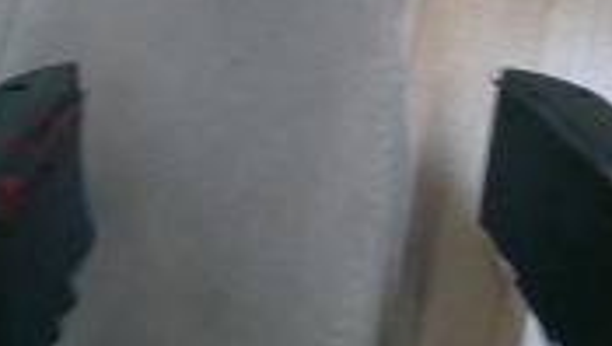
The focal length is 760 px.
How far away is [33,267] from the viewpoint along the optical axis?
0.07 meters

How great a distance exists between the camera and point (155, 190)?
0.311 ft

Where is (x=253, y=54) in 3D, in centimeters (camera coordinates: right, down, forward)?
(-0.7, -1.6, 10.0)

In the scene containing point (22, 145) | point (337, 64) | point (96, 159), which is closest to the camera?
point (22, 145)

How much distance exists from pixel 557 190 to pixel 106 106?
0.180 ft

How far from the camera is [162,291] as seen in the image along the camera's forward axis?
0.308 feet

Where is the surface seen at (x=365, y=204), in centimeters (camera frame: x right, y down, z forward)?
(0.8, 0.4, 11.3)

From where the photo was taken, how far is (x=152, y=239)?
0.09m

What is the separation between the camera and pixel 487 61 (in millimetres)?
123

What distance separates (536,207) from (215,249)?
1.51 inches

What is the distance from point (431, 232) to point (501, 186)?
0.076ft

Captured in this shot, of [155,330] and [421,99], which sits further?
[421,99]

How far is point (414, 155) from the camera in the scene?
0.12m

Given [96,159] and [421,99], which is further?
[421,99]

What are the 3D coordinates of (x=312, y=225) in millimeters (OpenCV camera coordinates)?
(1, 7, 111)

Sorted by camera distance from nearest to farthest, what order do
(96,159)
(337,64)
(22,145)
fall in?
(22,145), (96,159), (337,64)

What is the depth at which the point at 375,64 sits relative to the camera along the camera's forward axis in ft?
0.39

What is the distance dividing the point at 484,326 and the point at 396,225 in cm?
1.8

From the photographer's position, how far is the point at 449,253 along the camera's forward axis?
114 millimetres

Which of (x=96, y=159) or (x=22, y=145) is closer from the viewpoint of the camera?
(x=22, y=145)

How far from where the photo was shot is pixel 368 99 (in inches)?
4.58

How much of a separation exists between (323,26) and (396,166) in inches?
0.94
